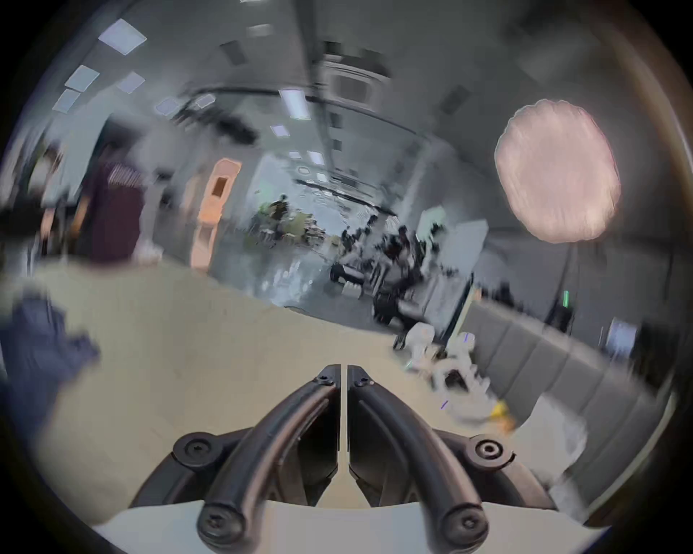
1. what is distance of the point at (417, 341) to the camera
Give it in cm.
approx. 79.5 cm
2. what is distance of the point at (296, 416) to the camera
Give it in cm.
approx. 6.4 cm
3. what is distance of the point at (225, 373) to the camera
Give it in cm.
approx. 43.2 cm
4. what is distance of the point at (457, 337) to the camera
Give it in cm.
approx. 83.4 cm
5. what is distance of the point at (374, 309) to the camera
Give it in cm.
approx. 282.2 cm
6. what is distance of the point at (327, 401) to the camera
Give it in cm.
approx. 7.7 cm
